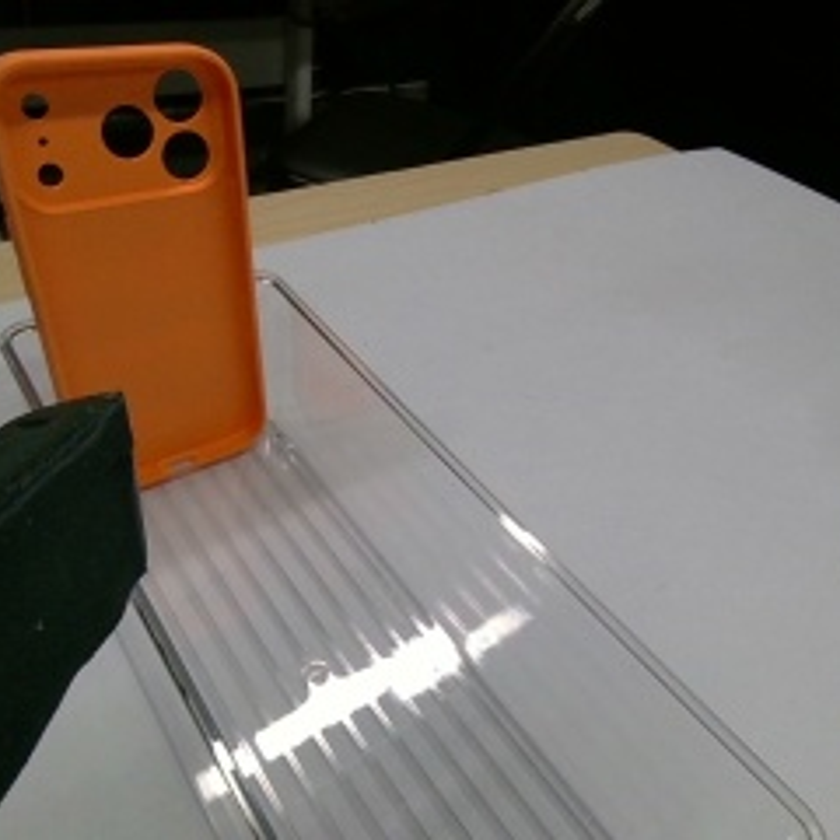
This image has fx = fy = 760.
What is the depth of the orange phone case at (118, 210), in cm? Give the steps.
Physical size ≈ 15.6 cm
Endpoints: (104, 46), (144, 486)
Size in pixels = √((144 − 104)² + (486 − 46)²) = 442 px
Distance = focal length × physical size ÷ size in pixels = 760 × 15.6 ÷ 442 = 26.8 cm
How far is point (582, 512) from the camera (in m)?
0.326
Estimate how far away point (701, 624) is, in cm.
29.1
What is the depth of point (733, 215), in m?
0.592
